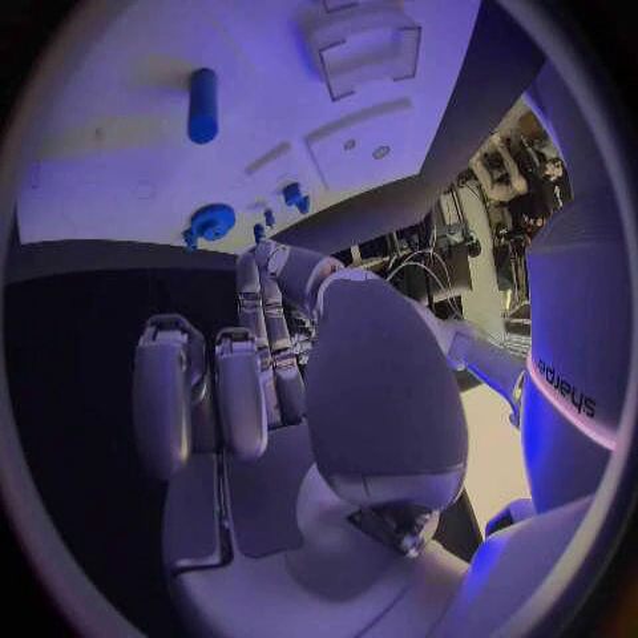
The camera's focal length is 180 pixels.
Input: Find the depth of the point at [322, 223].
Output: 0.388 m
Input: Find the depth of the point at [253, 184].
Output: 0.181 m
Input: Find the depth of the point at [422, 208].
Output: 0.438 m
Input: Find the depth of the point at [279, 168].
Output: 0.170 m
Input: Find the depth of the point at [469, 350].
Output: 0.381 m
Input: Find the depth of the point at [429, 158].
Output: 0.208 m
